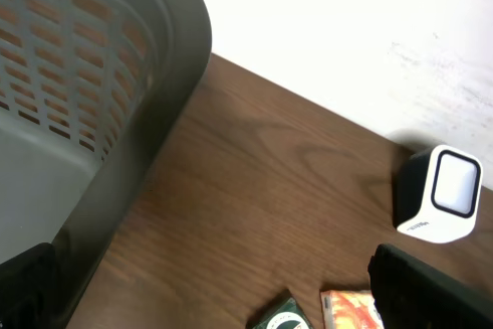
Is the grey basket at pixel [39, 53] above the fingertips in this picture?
yes
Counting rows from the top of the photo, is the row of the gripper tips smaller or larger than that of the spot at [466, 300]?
smaller
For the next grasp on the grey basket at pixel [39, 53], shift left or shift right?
left
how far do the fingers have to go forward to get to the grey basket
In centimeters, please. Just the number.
19.4
